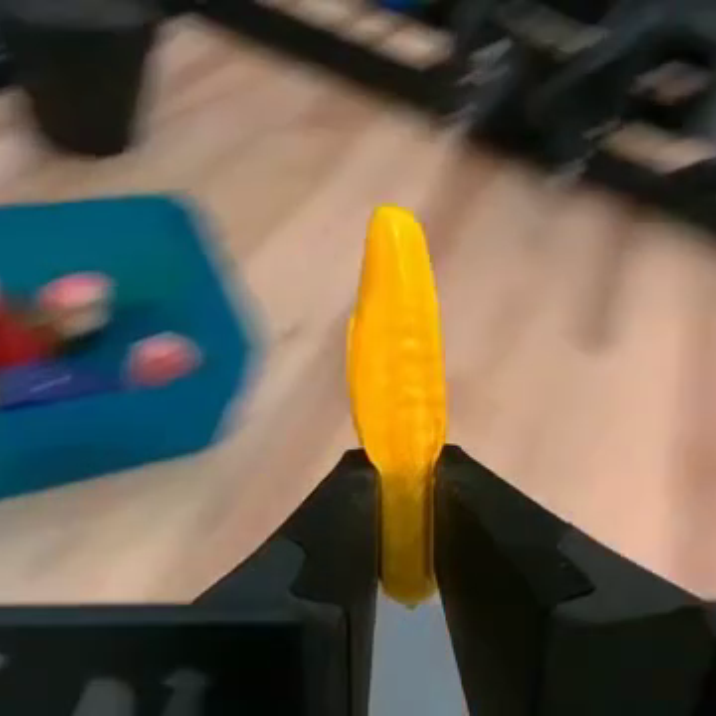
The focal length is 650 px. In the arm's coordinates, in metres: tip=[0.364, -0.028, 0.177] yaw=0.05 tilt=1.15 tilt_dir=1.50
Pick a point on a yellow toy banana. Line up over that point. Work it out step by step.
Yellow toy banana: at (398, 388)
Where the gripper would land: (400, 476)
Gap right in the picture ≈ -0.005 m
Gap up in the picture ≈ 0.004 m
Picture right, in the arm's axes = (cos(yaw), sin(yaw)) = (cos(0.05), sin(0.05)) = (0.999, 0.050)
Picture up, in the arm's axes = (-sin(yaw), cos(yaw)) = (-0.050, 0.999)
Move = gap right × picture right + gap up × picture up = -0.005 × (0.999, 0.050) + 0.004 × (-0.050, 0.999) = (-0.005, 0.004) m
New position = tip + move = (0.364, -0.028) + (-0.005, 0.004) = (0.359, -0.024) m
Distance to move = √((-0.005)² + 0.004²) = 0.006 m
Lined up to begin with (within 0.02 m)? 0.006 < 0.02, so yes
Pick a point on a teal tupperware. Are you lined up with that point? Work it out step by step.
Teal tupperware: at (128, 430)
Where the gripper would land: (400, 476)
Gap right in the picture ≈ -0.066 m
Gap up in the picture ≈ 0.110 m
Picture right, in the arm's axes = (cos(yaw), sin(yaw)) = (cos(0.05), sin(0.05)) = (0.999, 0.050)
Picture up, in the arm's axes = (-sin(yaw), cos(yaw)) = (-0.050, 0.999)
Move = gap right × picture right + gap up × picture up = -0.066 × (0.999, 0.050) + 0.110 × (-0.050, 0.999) = (-0.071, 0.107) m
New position = tip + move = (0.364, -0.028) + (-0.071, 0.107) = (0.293, 0.079) m
Distance to move = √((-0.071)² + 0.107²) = 0.128 m
Lined up (within 0.02 m)? 0.128 ≥ 0.02, so no
